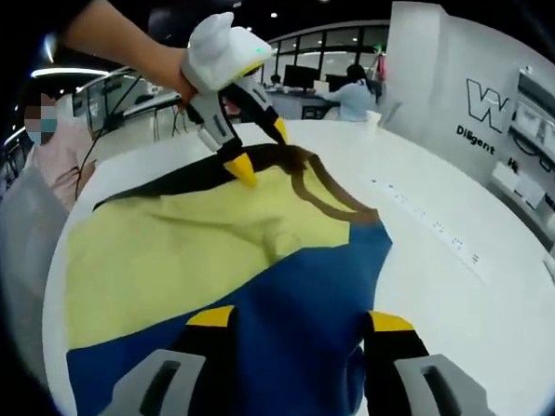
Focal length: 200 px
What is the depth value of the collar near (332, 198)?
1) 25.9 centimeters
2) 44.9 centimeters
1)

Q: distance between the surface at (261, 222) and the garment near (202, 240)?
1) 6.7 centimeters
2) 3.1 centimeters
1)

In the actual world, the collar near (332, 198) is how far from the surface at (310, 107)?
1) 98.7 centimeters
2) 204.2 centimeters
2)

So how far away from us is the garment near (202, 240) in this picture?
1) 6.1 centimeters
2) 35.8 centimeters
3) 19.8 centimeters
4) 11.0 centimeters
3)

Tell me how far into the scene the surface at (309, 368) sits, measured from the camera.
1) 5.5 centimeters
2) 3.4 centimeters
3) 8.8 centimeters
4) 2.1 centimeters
3)

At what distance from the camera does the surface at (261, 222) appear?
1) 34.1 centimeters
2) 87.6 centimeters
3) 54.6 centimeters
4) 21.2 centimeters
4)

